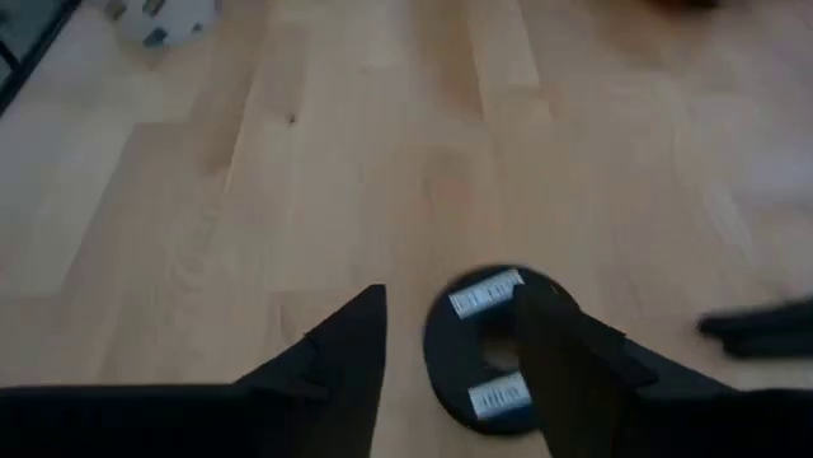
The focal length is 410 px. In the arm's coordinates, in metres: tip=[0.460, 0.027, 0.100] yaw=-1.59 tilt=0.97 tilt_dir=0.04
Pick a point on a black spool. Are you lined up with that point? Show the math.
Black spool: at (461, 369)
Spot straight below the gripper: (449, 374)
Gap right in the picture ~ 0.006 m
Gap up in the picture ~ 0.001 m
Picture right, in the arm's axes = (cos(yaw), sin(yaw)) = (cos(-1.59), sin(-1.59)) = (-0.019, -1.000)
Picture up, in the arm's axes = (-sin(yaw), cos(yaw)) = (1.000, -0.019)
Move = gap right * picture right + gap up * picture up = 0.006 * (-0.019, -1.000) + 0.001 * (1.000, -0.019) = (0.001, -0.006) m
Target = tip + move = (0.460, 0.027) + (0.001, -0.006) = (0.461, 0.021) m
Length of the move = sqrt(0.001**2 + (-0.006)**2) = 0.006 m
Lined up (within 0.02 m)? 0.006 < 0.02, so yes
